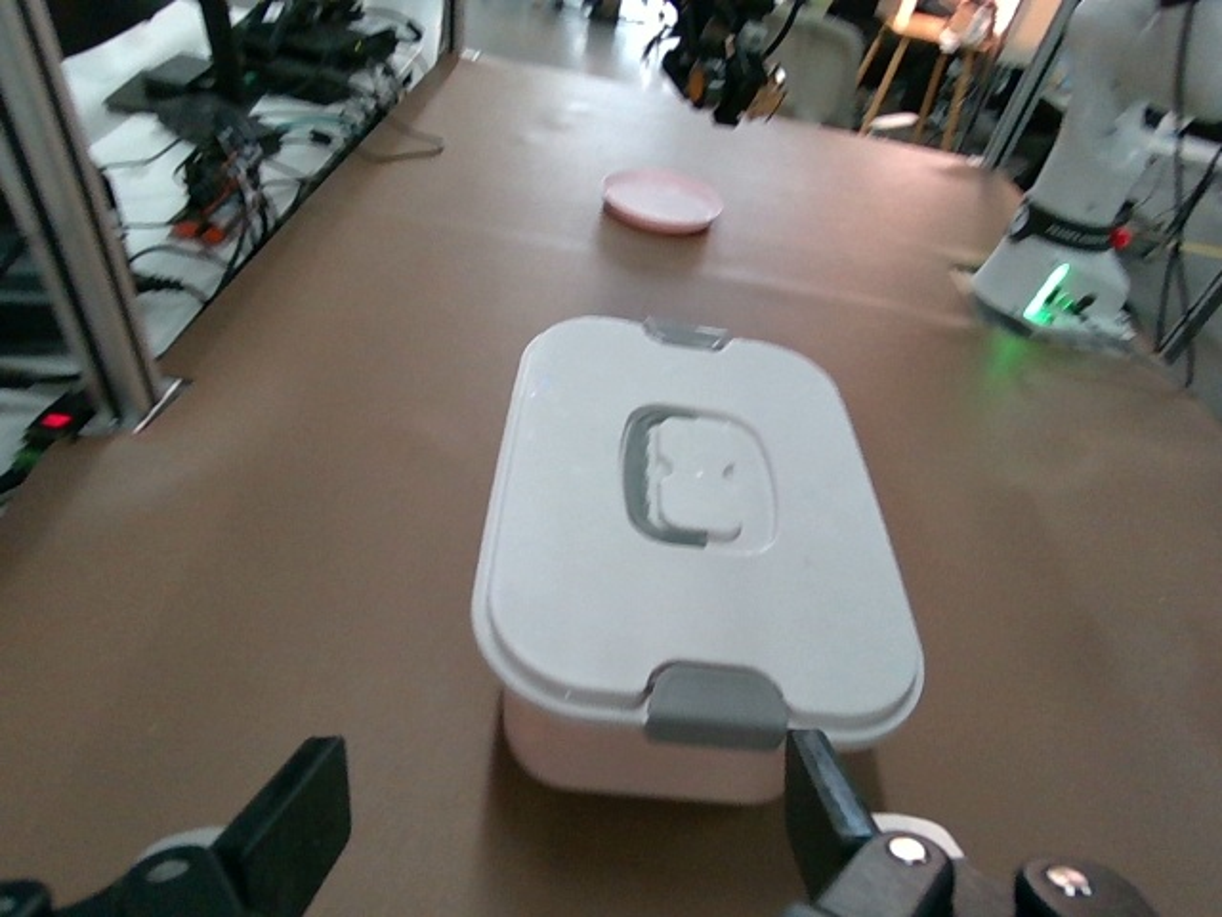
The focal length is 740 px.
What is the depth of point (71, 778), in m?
0.413
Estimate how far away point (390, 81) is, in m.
1.271
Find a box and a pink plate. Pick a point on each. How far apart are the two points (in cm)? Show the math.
Box: pixel (573, 574), depth ≈ 38.1 cm
Pink plate: pixel (661, 199), depth ≈ 110.2 cm
Gap in the image plane ≈ 46.2 cm
Depth gap = 110.2 - 38.1 = 72.1 cm
Distance = √(gap in the image plane² + depth gap²) = √(46.2² + 72.1²) = 85.6 cm
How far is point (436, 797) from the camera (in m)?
0.437
